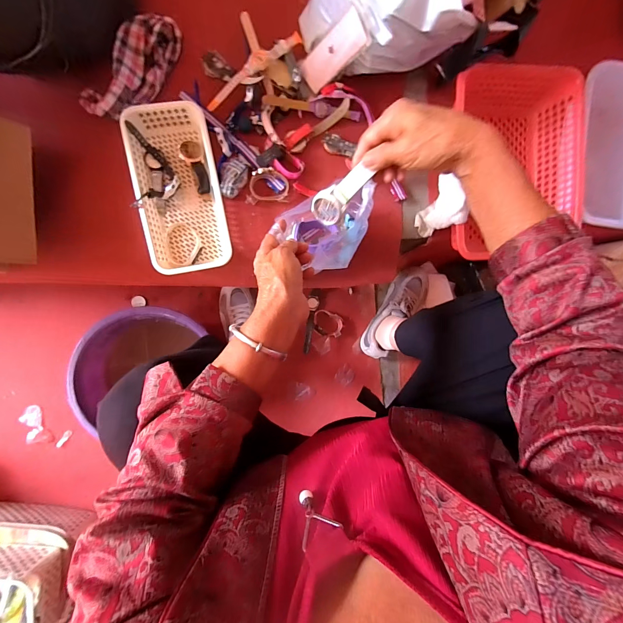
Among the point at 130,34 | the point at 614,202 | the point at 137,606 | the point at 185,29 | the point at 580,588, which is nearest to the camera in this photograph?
the point at 580,588

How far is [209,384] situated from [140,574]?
0.425 ft

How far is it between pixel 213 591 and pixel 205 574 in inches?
0.46

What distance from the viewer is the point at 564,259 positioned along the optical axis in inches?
10.03

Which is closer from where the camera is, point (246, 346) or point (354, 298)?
point (246, 346)

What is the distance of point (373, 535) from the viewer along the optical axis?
7.81 inches

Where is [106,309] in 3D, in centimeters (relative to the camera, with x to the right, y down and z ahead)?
(-48.8, -0.4, 70.6)

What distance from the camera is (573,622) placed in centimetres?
11.0

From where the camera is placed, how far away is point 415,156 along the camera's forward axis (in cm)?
29.1

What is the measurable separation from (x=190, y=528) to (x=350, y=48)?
0.66 m

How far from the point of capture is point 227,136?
54.3 cm

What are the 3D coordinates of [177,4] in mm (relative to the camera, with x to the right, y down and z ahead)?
(-249, -565, 569)

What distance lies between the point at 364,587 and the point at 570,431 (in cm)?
16.2

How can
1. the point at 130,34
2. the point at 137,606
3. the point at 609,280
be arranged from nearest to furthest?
the point at 137,606
the point at 609,280
the point at 130,34

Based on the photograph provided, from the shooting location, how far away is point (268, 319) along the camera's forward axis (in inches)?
11.03

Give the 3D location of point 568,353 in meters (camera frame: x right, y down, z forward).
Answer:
(0.205, 0.034, 0.238)

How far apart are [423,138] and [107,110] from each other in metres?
0.51

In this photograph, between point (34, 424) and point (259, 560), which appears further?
point (34, 424)

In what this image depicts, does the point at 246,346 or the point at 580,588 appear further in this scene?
the point at 246,346

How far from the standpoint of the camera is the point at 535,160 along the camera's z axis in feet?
2.01

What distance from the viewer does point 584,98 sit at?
0.54 m

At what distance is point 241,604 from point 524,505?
6.69 inches

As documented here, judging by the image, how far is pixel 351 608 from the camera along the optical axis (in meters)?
0.16
